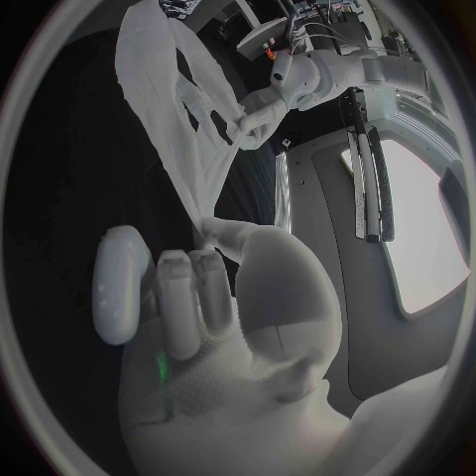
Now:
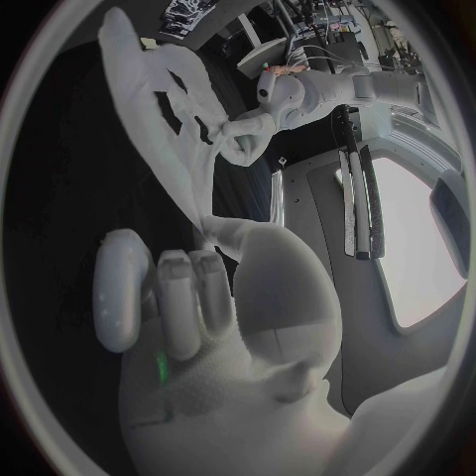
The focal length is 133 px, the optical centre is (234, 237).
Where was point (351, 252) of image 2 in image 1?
[361, 235]
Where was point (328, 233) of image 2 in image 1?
[335, 215]
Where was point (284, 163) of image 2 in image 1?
[288, 144]
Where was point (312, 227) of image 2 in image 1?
[319, 210]
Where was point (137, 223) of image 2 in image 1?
[143, 214]
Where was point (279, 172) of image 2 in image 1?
[283, 154]
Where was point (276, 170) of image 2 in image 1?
[280, 152]
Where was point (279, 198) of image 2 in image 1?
[283, 181]
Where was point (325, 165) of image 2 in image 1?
[331, 145]
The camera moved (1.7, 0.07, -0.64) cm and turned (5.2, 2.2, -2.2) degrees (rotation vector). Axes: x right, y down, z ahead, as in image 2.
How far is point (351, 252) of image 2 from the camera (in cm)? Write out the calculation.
Same point in image 1: (361, 235)
Lens distortion: too large to triangulate
Estimated depth ≈ 32.1 cm
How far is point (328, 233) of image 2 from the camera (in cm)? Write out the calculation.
Same point in image 1: (335, 215)
Lens distortion: too large to triangulate
Estimated depth ≈ 137.5 cm
